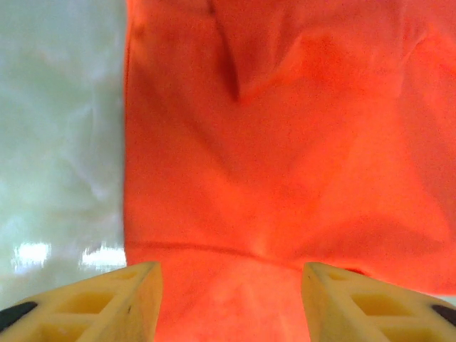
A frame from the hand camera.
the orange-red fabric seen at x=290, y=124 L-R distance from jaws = 40 mm to the right
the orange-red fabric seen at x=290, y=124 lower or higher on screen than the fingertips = higher
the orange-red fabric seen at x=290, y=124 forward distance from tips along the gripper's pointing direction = 118 mm
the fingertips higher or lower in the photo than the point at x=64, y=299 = higher
